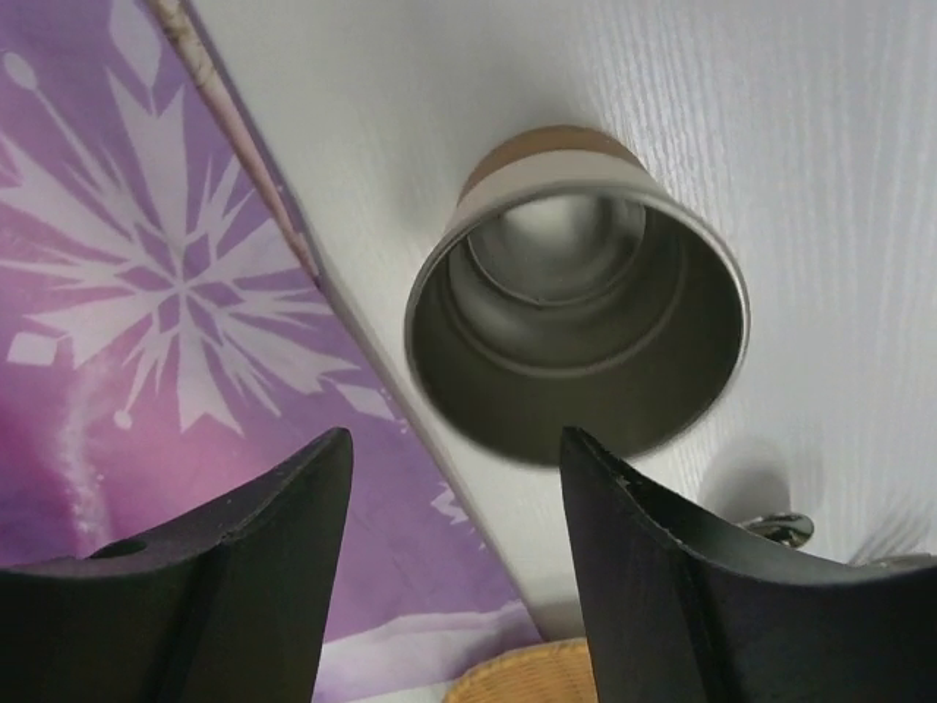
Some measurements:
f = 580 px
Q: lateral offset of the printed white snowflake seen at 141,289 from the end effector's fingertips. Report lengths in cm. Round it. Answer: 12 cm to the left
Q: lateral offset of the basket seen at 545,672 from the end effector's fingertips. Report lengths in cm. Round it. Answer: 5 cm to the right
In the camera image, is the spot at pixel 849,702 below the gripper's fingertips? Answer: yes
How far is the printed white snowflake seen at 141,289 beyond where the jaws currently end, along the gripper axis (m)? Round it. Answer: 0.08 m
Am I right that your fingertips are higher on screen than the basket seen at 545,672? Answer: yes
